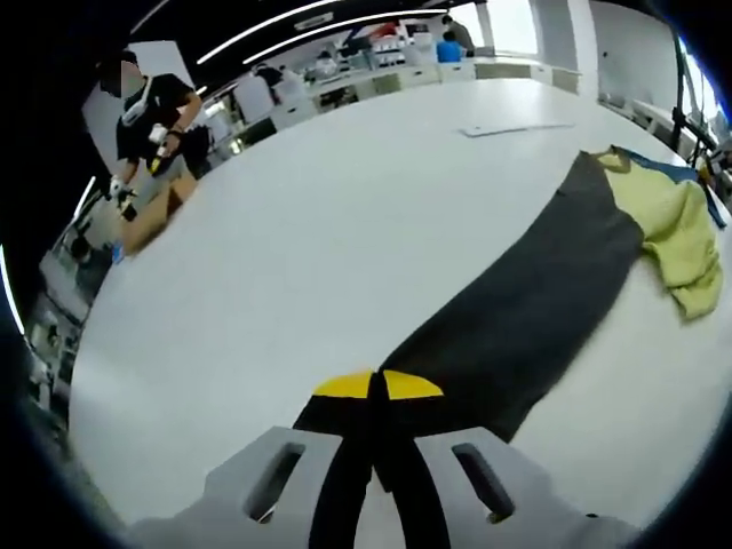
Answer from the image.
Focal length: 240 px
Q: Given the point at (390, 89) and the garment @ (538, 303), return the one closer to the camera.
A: The garment @ (538, 303)
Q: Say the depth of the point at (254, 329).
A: 20.5 cm
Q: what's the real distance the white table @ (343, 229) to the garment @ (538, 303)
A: 20.2 cm
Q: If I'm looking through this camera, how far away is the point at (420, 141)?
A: 36.8 cm
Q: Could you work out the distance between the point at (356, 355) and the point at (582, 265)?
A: 19.8 cm
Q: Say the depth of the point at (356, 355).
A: 16.6 cm
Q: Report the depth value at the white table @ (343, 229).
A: 26.1 cm
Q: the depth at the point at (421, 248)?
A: 21.4 cm
